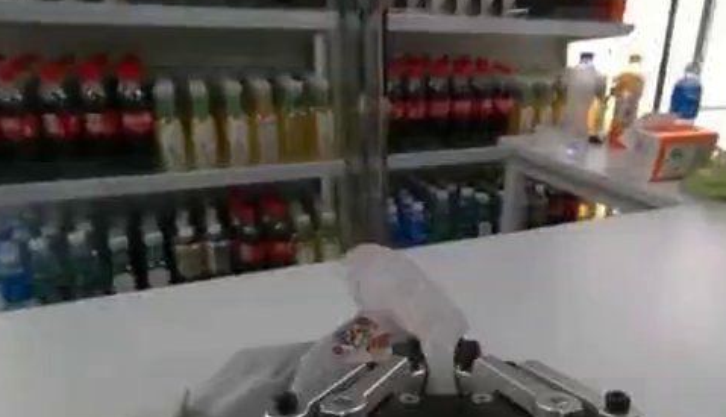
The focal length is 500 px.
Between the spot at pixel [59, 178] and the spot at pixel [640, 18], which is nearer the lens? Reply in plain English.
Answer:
The spot at pixel [59, 178] is closer.
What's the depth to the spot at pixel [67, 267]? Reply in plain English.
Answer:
Roughly 1.19 m from the viewpoint.
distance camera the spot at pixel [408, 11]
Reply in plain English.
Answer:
1.32 m, roughly.
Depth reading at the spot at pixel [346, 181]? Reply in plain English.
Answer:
Roughly 1.36 m from the viewpoint.
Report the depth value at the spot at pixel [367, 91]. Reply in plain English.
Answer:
It's about 1.18 m away.
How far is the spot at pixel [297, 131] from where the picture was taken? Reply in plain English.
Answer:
The camera is 1.28 m from the spot at pixel [297, 131].
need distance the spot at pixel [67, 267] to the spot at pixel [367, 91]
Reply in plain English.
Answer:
Around 0.80 m, point to point.
